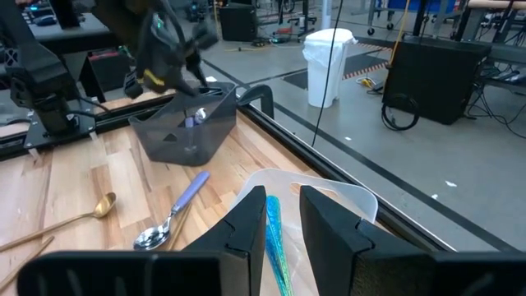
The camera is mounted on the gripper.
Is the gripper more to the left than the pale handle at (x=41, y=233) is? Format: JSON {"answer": false}
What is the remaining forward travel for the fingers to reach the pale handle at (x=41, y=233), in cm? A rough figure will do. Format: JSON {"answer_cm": 20}
